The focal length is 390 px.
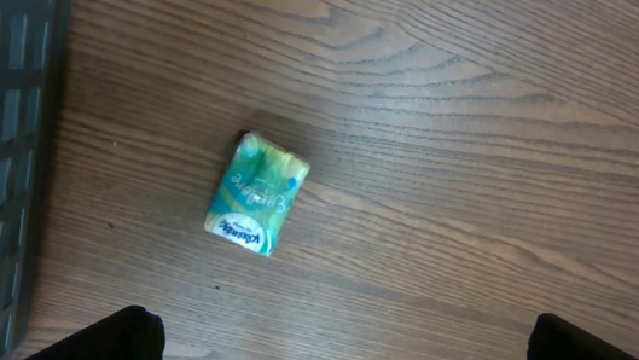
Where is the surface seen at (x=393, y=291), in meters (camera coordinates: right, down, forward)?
(0.063, 0.095, 0.327)

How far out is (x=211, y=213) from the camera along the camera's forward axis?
0.896 feet

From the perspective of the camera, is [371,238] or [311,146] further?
[371,238]

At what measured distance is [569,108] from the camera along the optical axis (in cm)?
30.3

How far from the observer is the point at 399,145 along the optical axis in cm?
30.0

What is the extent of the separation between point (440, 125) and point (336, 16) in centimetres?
11.0

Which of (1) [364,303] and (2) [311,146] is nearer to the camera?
(2) [311,146]

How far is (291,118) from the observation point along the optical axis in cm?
28.9

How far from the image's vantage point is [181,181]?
11.54 inches

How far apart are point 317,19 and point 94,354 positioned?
25.0 cm

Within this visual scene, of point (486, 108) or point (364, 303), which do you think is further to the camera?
point (364, 303)

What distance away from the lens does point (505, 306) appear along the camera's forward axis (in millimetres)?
339

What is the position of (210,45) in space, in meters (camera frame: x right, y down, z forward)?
(-0.074, -0.092, 0.274)

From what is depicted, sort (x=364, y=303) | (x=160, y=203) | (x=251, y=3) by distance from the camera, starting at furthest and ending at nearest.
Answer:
(x=364, y=303)
(x=160, y=203)
(x=251, y=3)

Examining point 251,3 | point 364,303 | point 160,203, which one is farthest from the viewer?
point 364,303

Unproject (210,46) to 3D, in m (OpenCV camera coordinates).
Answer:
(-0.074, -0.091, 0.275)

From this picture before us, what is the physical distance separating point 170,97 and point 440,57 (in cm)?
19.5

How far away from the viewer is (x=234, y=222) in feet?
0.888

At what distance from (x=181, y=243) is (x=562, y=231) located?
31.7cm

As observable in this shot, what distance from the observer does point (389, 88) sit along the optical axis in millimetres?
290

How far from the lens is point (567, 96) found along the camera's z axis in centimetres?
30.1

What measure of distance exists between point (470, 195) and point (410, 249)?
6.6 cm

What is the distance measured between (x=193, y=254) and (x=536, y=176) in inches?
11.14
